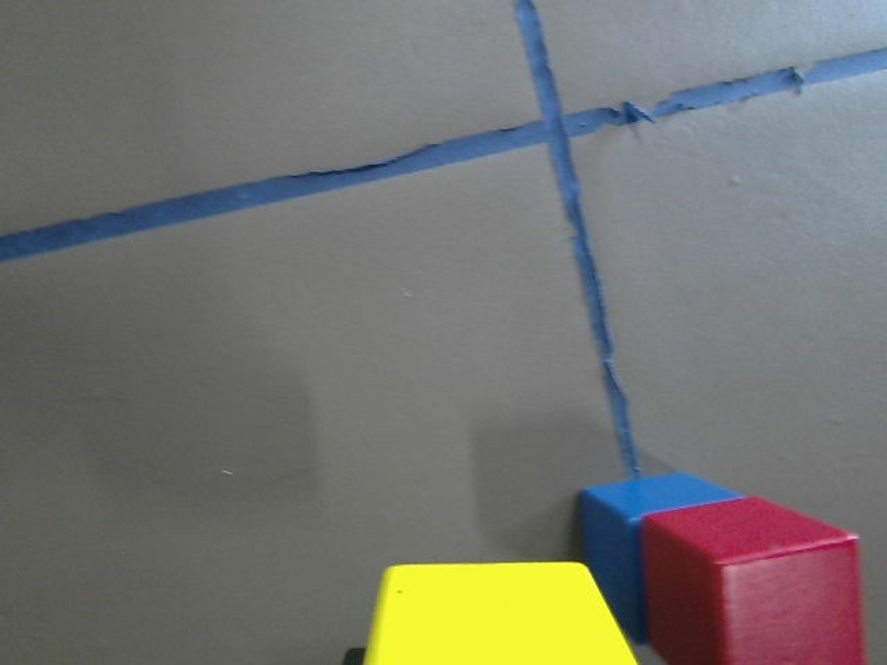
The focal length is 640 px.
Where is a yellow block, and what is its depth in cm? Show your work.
Pixel: (441, 613)
Endpoints: (376, 613), (610, 613)
Apparent size = 610 − 376 = 234 px
True size ≈ 4.9 cm
Distance from the camera = focal length × true size ÷ apparent size = 640 × 4.9 ÷ 234 = 13.4 cm
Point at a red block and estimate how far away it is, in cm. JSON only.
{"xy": [753, 582], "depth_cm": 19.1}
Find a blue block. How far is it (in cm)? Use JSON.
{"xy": [614, 509], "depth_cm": 25.1}
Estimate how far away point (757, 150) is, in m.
0.301
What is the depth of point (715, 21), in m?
0.297
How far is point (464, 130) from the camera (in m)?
0.275
